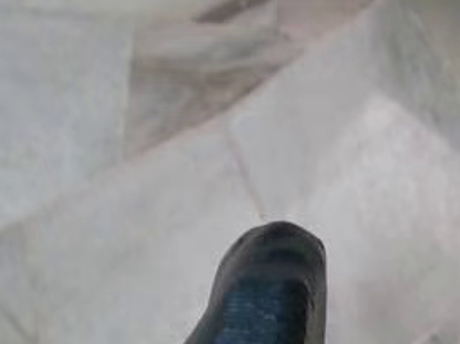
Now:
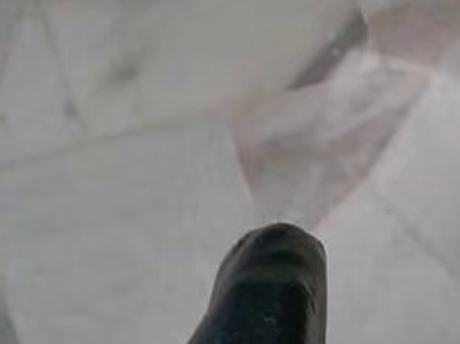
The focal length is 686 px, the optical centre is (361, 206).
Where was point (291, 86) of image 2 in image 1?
[195, 19]
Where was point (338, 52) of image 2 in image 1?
[244, 4]
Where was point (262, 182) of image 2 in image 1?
[141, 89]
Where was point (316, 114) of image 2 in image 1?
[205, 47]
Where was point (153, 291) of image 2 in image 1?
[16, 147]
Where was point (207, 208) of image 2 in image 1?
[87, 94]
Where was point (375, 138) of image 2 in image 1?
[244, 81]
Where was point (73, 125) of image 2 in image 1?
out of view
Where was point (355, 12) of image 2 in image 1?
out of view
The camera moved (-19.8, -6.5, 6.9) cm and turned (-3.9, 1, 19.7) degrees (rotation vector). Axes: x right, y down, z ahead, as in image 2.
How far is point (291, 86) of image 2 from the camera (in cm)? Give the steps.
Same point in image 1: (195, 19)
Lens distortion: small
Without the rotation = (195, 19) rotated by (3.9, -1, -19.7) degrees = (117, 39)
Disparity in x = 117 - 291 = -174 px
Pixels from centre = 117 - 361 = -244 px
Depth = (focal length · move right - pixels from centre · move ahead) / disparity = (686 · (-19.8) - (-244) · 6.9) / (-174) = (-13582.8 - (-1683.6)) / (-174) = -11899.2 / (-174) = 68.4 cm
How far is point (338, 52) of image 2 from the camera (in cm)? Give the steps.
Same point in image 1: (244, 4)
Lens distortion: small
Without the rotation = (244, 4) rotated by (3.9, -1, -19.7) degrees = (158, 7)
Disparity in x = 158 - 338 = -180 px
Pixels from centre = 158 - 361 = -203 px
Depth = (focal length · move right - pixels from centre · move ahead) / disparity = (686 · (-19.8) - (-203) · 6.9) / (-180) = (-13582.8 - (-1400.7)) / (-180) = -12182.1 / (-180) = 67.7 cm
